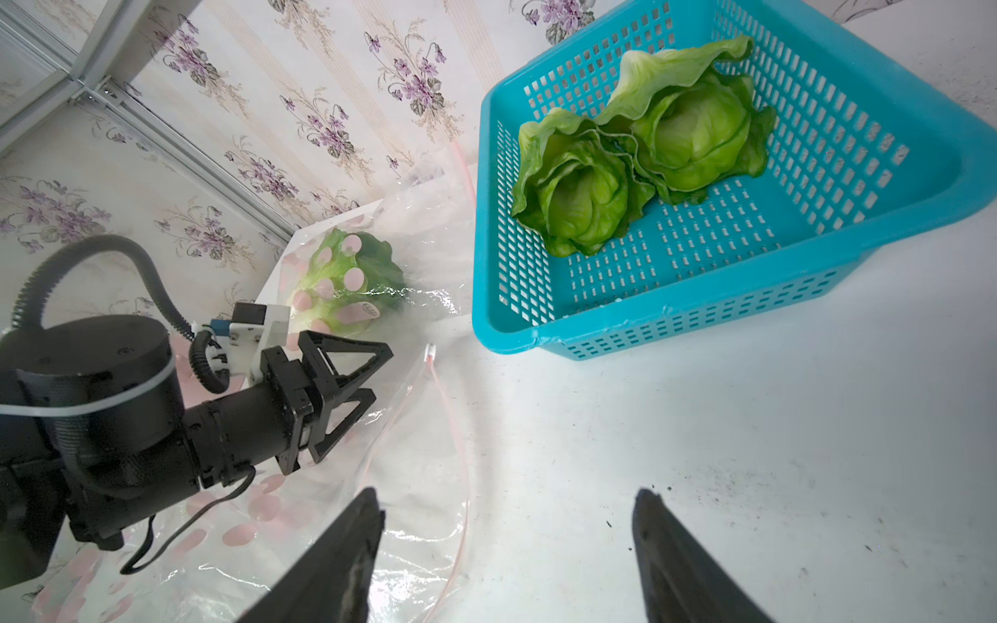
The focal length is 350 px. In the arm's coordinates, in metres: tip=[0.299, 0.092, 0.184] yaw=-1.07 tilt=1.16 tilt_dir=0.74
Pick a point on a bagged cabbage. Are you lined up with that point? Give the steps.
Bagged cabbage: pixel (377, 266)
Spot straight below the gripper: (637, 554)
Gap right in the image: about -0.235 m
Gap up in the image: about 0.275 m
Image right, in the arm's axes = (cos(yaw), sin(yaw)) = (cos(-1.07), sin(-1.07)) = (0.480, -0.877)
Image up, in the arm's axes = (-sin(yaw), cos(yaw)) = (0.877, 0.480)
Move = gap right * image right + gap up * image up = -0.235 * (0.480, -0.877) + 0.275 * (0.877, 0.480) = (0.128, 0.338) m
Goal = tip + move = (0.299, 0.092) + (0.128, 0.338) = (0.427, 0.430) m
Length of the move = sqrt(0.128^2 + 0.338^2) = 0.361 m
Lined up (within 0.02 m)? 0.361 >= 0.02, so no
